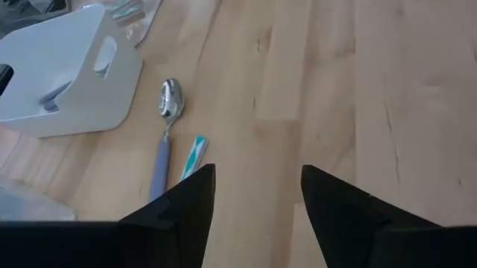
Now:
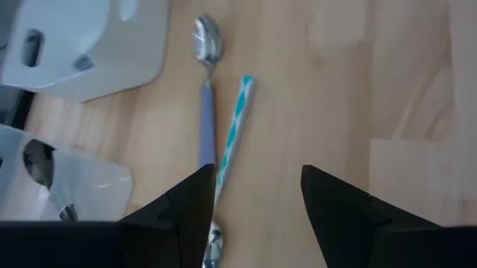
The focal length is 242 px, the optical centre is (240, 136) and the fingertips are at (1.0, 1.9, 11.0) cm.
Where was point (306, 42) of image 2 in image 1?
[252, 114]
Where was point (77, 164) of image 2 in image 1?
[19, 204]
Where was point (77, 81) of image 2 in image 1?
[41, 120]
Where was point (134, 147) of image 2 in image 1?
[85, 189]
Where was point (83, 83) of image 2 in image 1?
[46, 122]
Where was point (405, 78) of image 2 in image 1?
[324, 153]
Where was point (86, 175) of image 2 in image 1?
[28, 214]
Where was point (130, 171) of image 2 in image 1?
[74, 214]
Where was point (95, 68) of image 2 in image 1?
[61, 111]
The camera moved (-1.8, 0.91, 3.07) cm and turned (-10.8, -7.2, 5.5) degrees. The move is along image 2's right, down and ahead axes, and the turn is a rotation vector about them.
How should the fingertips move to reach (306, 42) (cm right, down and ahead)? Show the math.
Same point in image 1: (252, 114)
Lens distortion: small
Without the rotation = (252, 114) rotated by (10.8, 7.2, -5.5) degrees = (279, 63)
Parallax in x = 279 − 306 = -27 px
Pixels from centre = 279 − 240 = 39 px
Depth = (focal length × move right − pixels from centre × move ahead) ÷ parallax = (242 × (-1.8) − 39 × 3.07) ÷ (-27) = (-435.6 − 119.73) ÷ (-27) = -555.33 ÷ (-27) = 20.6 cm
Right of the camera = (x − centre x) × depth ÷ focal length = (306 − 240) × 20.6 ÷ 242 = 5.6 cm
Down from the camera = (y − centre y) × depth ÷ focal length = (42 − 136) × 20.6 ÷ 242 = -8.0 cm
From the fingertips = (right, down, depth) − fingertips = (5.6, -8.0, 20.6) − (1.0, 1.9, 11.0) = (4.6, -9.9, 9.6) cm
Is that point where the fingertips would close? no
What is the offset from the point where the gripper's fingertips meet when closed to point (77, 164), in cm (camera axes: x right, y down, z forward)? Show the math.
Same point in image 1: (19, 204)
Lens distortion: small
Without the rotation = (19, 204) rotated by (10.8, 7.2, -5.5) degrees = (80, 169)
Parallax in y = 169 − 164 = 5 px, too small to triangulate
Depth by eye ≈ 21.8 cm
Right of the camera = (x − centre x) × depth ÷ focal length = (77 − 240) × 21.8 ÷ 242 = -14.7 cm
Down from the camera = (y − centre y) × depth ÷ focal length = (164 − 136) × 21.8 ÷ 242 = 2.5 cm
From the fingertips = (right, down, depth) − fingertips = (-14.7, 2.5, 21.8) − (1.0, 1.9, 11.0) = (-15.7, 0.6, 10.8) cm
Is that point where the fingertips would close? no
